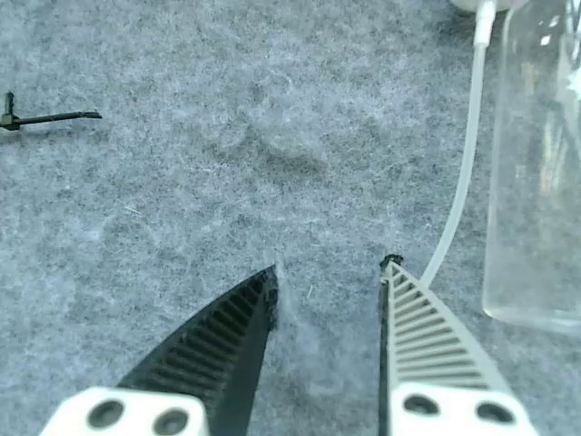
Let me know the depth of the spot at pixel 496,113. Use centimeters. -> 12.7 centimeters
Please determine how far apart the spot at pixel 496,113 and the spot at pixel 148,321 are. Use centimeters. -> 13.0 centimeters
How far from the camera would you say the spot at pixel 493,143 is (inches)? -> 5.0 inches
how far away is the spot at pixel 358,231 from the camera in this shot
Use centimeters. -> 13.0 centimeters
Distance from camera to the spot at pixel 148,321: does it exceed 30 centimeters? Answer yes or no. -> no
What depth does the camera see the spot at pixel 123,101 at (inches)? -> 5.7 inches
